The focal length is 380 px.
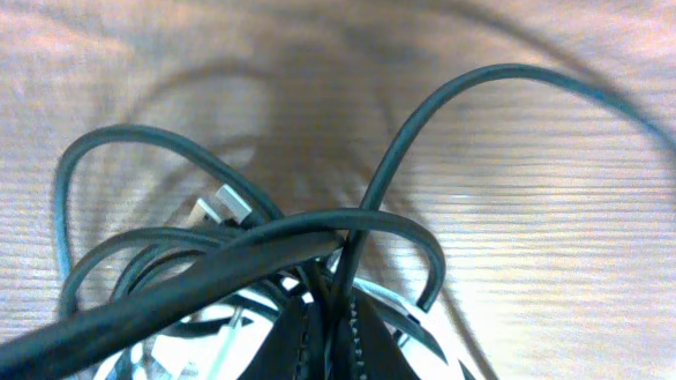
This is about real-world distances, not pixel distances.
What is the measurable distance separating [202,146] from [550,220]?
0.484 feet

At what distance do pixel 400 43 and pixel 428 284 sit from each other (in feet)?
0.32

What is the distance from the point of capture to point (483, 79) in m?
0.15

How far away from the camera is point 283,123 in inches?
5.80

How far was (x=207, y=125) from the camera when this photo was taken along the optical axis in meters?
0.15

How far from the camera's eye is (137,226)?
0.15m

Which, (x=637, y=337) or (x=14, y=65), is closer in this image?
(x=14, y=65)

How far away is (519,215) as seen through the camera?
159mm

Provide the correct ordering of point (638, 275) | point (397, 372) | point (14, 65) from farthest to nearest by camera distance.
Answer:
1. point (638, 275)
2. point (14, 65)
3. point (397, 372)

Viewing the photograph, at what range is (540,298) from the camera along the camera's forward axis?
0.540 ft

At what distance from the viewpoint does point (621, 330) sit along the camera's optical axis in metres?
0.17

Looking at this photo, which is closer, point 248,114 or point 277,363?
point 277,363

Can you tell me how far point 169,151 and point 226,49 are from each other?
0.151 ft

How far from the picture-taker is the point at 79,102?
5.57 inches

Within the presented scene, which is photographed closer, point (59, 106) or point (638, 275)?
point (59, 106)

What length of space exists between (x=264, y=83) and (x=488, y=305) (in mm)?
132

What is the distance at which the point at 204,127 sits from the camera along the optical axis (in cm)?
14.6

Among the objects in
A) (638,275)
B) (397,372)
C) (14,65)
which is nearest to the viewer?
(397,372)

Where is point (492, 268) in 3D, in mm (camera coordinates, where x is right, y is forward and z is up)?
(66, 161, -33)

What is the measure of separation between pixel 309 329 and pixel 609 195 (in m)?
0.15

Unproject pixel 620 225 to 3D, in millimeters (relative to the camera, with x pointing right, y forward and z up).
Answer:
(121, 162, -15)

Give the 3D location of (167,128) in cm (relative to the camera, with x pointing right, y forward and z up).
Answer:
(-6.7, 14.5, 2.4)

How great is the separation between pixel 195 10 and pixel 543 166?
152 mm
